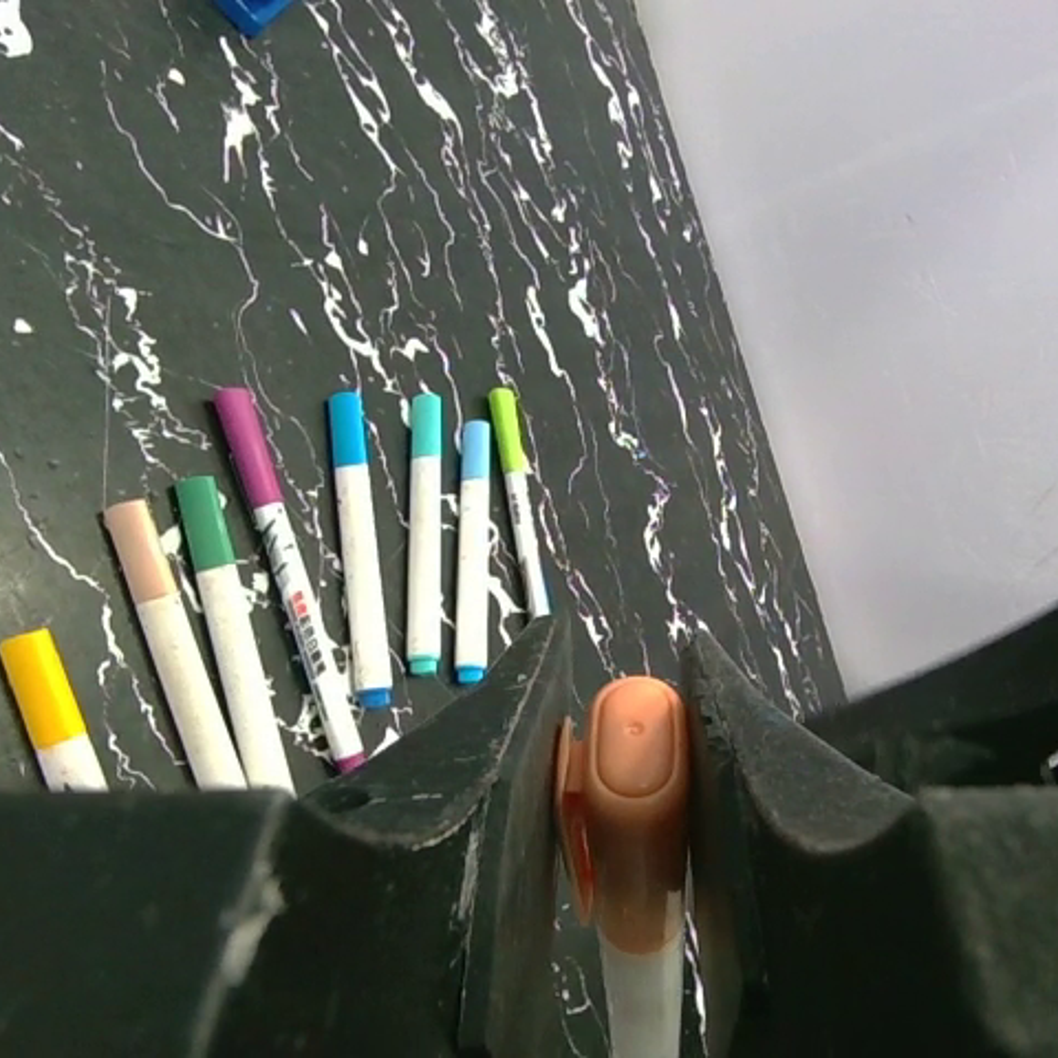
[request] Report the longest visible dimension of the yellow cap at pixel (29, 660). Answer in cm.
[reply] 3.0cm
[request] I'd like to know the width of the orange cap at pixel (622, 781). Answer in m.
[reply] 0.017m
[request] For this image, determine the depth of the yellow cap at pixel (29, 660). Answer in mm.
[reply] 224mm
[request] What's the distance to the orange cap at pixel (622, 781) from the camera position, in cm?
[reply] 11.0cm
